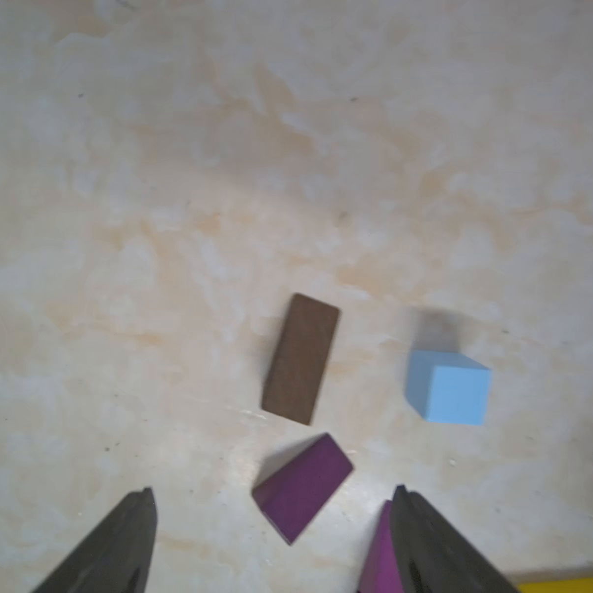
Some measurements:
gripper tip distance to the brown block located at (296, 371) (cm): 9.4
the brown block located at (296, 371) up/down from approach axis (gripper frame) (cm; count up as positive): -2.2
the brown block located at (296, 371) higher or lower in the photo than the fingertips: higher
